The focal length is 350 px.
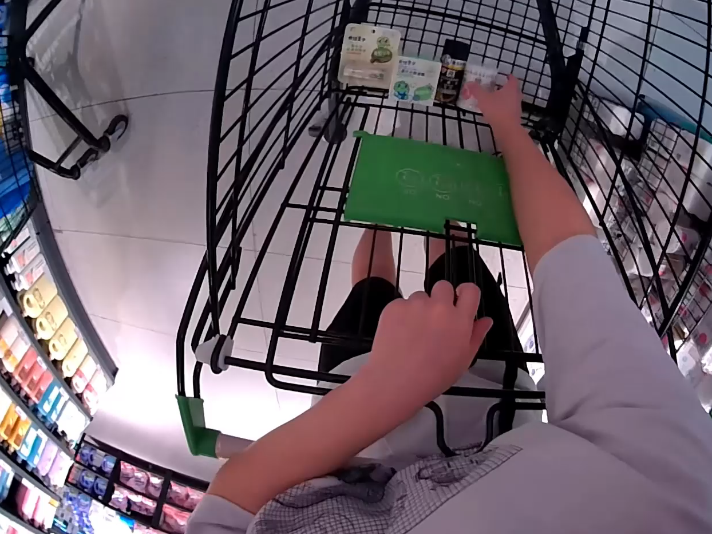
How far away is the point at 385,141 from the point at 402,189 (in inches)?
3.94

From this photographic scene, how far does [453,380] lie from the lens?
0.847 ft

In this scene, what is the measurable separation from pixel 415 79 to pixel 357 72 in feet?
0.365

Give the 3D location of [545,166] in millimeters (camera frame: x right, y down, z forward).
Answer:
(207, -116, 341)

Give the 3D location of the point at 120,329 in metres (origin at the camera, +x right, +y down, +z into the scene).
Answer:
(-1.513, 0.356, 1.841)

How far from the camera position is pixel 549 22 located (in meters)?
0.484

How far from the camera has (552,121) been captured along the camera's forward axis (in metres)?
0.551

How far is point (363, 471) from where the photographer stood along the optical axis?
0.829 ft

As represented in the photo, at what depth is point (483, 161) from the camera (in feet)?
1.441

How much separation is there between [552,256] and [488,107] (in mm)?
279

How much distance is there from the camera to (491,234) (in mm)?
371

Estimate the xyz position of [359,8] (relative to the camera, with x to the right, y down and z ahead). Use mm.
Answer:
(-12, -454, 497)

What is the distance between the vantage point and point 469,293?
0.923 ft

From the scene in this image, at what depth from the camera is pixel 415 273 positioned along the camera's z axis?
0.704m

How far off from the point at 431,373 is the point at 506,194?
0.268 meters

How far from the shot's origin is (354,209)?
0.384 metres

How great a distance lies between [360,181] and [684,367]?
58.6 cm
